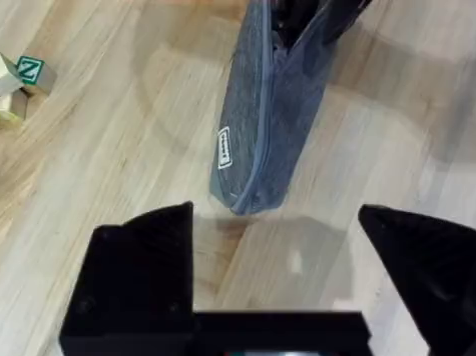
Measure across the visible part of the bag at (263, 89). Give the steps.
Physical span ≈ 9.3 cm
Endpoints: (231, 75), (316, 112)
Span in pixels = √((316 − 231)² + (112 − 75)²) = 93 px
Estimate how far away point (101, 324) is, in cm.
11.4
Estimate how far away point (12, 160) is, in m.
0.40
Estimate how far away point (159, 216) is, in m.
0.17
